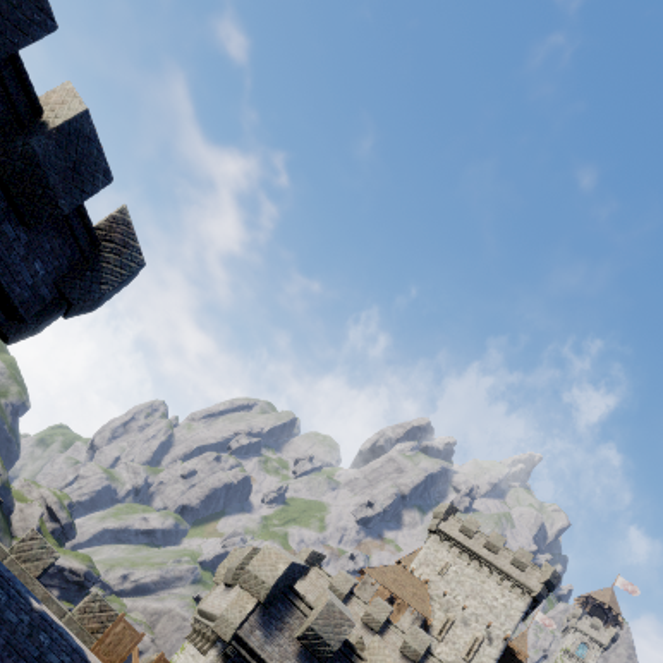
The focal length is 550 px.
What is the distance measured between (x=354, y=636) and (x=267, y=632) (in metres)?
5.40

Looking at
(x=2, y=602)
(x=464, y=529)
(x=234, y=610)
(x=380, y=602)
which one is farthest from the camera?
(x=464, y=529)

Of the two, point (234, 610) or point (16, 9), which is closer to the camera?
point (16, 9)

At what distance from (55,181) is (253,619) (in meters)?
15.9

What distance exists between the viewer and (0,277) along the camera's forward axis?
925 centimetres

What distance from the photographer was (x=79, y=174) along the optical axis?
9373mm

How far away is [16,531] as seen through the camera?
64674 millimetres

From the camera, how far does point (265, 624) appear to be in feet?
60.4

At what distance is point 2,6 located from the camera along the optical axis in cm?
747

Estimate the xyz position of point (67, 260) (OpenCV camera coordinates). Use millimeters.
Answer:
(-5209, -1365, 10380)

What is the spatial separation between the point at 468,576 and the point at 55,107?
5199 cm

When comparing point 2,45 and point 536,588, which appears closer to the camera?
point 2,45

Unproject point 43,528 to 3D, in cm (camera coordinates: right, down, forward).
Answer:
(-4043, 2770, 6953)

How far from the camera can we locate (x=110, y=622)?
54.3ft

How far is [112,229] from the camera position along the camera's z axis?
36.6 ft

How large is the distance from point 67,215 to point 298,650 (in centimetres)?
1650

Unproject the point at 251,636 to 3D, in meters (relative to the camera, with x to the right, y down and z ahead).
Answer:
(-2.83, 10.82, 18.07)

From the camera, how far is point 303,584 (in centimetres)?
3783

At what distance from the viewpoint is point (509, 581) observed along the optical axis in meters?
50.3

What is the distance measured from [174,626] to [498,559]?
4737 centimetres

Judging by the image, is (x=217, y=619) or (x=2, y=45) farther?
(x=217, y=619)

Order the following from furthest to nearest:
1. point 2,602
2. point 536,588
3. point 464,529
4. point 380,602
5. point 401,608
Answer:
point 464,529 → point 536,588 → point 401,608 → point 380,602 → point 2,602

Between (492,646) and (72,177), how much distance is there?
50.8 metres
